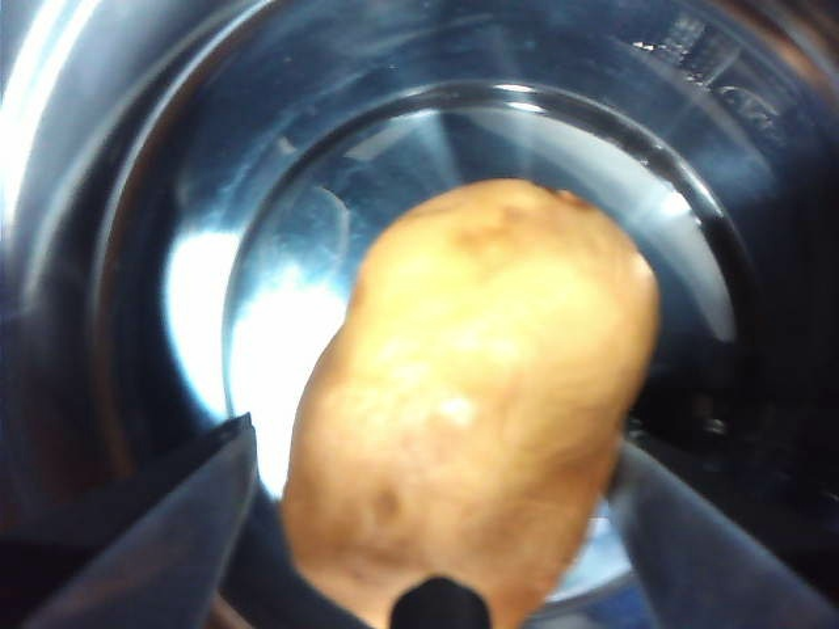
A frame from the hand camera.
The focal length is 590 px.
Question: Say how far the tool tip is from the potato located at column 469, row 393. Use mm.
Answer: Close to 48 millimeters.

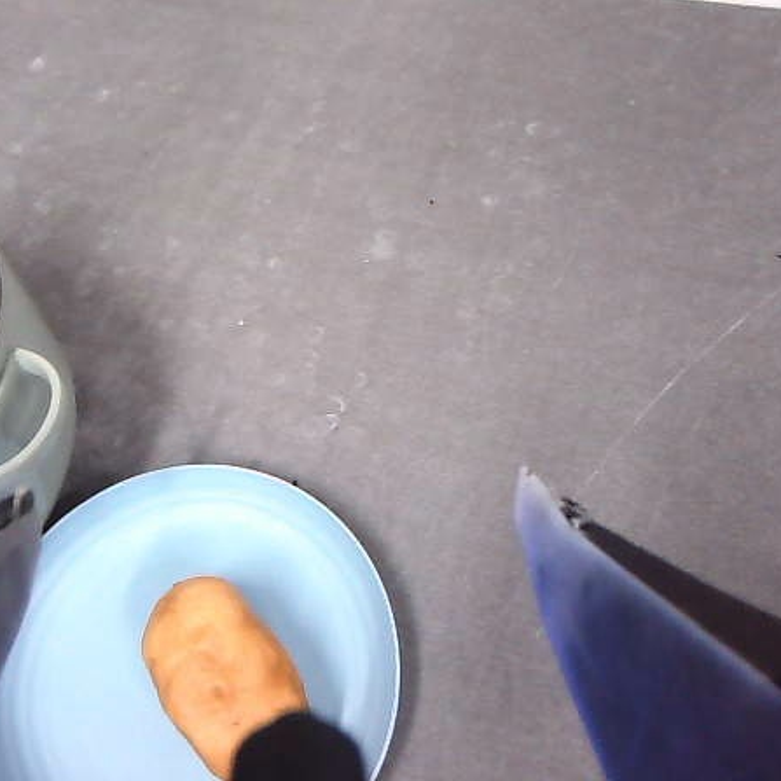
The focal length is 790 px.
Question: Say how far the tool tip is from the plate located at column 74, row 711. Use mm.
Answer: Close to 82 millimeters.

